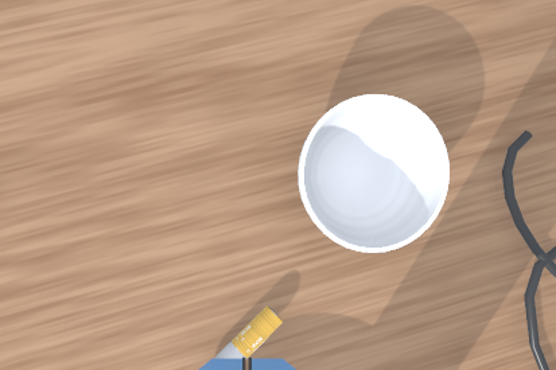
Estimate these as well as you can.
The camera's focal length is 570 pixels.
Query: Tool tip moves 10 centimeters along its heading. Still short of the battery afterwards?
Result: yep
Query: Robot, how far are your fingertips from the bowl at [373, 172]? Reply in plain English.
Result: The fingertips are 23.5 centimeters from the bowl.
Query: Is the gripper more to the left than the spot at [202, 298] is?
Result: nope
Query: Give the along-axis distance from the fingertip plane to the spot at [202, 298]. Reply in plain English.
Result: About 16.1 centimeters, forward only.
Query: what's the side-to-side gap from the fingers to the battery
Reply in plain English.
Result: Approximately 0.6 centimeters right.
